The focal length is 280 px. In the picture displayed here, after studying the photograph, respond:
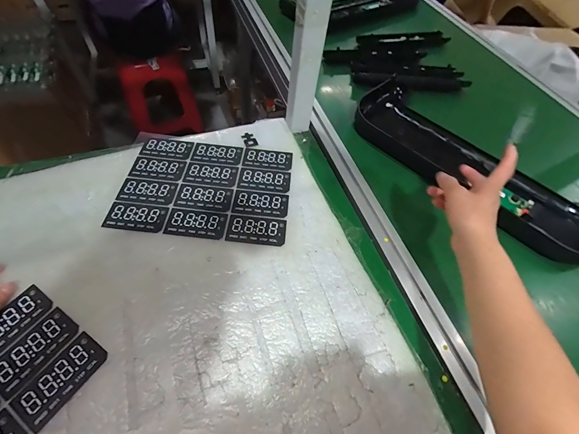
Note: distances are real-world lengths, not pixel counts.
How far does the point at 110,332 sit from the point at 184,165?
0.954 ft

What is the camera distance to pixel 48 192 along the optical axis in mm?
439

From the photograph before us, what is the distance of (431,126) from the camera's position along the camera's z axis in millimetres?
654

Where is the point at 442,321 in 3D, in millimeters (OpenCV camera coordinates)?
(213, 147, 405)

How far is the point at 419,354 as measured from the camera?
37.2cm

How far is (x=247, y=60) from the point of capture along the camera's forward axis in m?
1.271

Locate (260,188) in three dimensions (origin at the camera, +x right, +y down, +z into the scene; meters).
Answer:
(-0.052, -0.050, 0.491)

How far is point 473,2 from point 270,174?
78.16 inches

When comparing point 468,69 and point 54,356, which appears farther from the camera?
point 468,69

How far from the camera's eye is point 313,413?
320mm

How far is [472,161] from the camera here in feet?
1.949

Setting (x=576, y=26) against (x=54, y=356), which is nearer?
(x=54, y=356)

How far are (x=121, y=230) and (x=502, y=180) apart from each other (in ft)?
1.742

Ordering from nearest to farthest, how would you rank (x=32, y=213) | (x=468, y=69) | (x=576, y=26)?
1. (x=32, y=213)
2. (x=468, y=69)
3. (x=576, y=26)

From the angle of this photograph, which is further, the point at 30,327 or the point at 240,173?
the point at 240,173

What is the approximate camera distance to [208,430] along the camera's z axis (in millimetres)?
300

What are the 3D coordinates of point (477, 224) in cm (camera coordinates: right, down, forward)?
(21.5, 0.9, 33.6)

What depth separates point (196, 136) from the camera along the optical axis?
22.22 inches

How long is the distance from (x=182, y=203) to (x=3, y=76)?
3.676ft

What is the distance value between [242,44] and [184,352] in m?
1.233

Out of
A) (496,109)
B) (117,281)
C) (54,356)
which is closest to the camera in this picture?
(54,356)

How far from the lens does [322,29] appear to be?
1.448ft
